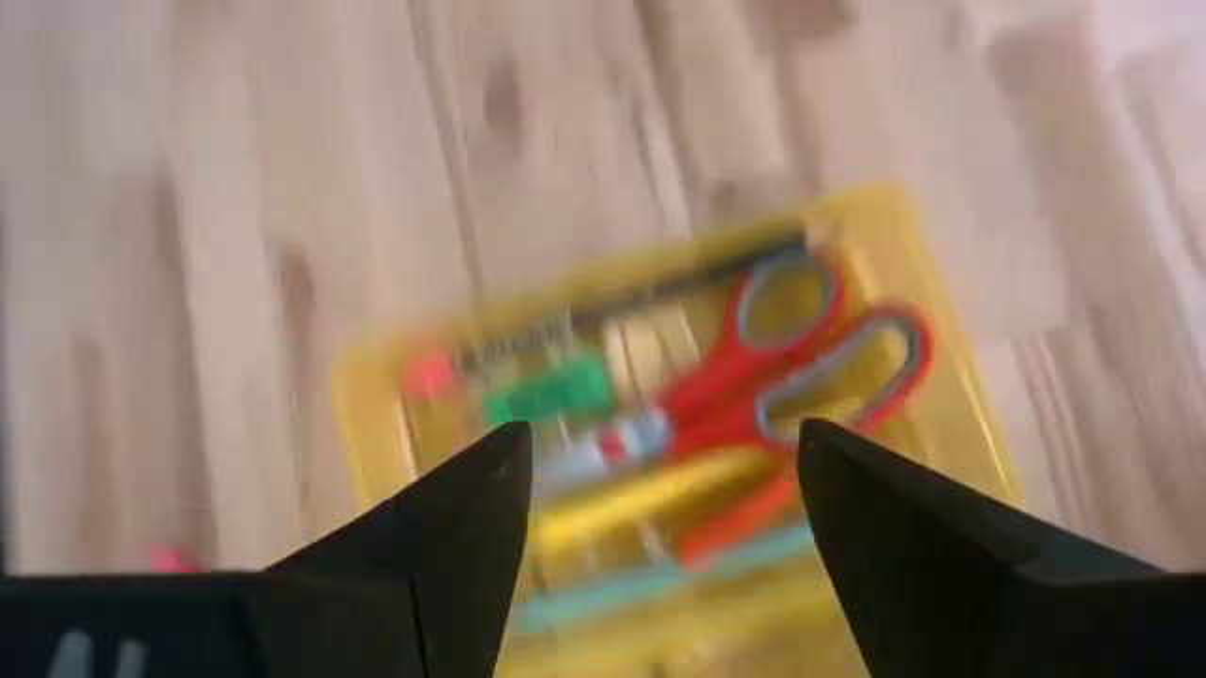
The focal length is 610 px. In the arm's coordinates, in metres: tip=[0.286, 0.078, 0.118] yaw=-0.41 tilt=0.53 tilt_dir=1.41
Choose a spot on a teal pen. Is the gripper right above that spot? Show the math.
Teal pen: pixel (647, 582)
Going straight down, the gripper lands at: (690, 438)
Gap right in the image ≈ -0.017 m
Gap up in the image ≈ -0.054 m
Image right, in the arm's axes = (cos(yaw), sin(yaw)) = (cos(-0.41), sin(-0.41)) = (0.917, -0.399)
Image up, in the arm's axes = (-sin(yaw), cos(yaw)) = (0.399, 0.917)
Move = gap right × image right + gap up × image up = -0.017 × (0.917, -0.399) + (-0.054) × (0.399, 0.917) = (-0.037, -0.043) m
New position = tip + move = (0.286, 0.078) + (-0.037, -0.043) = (0.249, 0.035) m
Length of the move = √((-0.037)² + (-0.043)²) = 0.057 m
Lined up (within 0.02 m)? 0.057 ≥ 0.02, so no
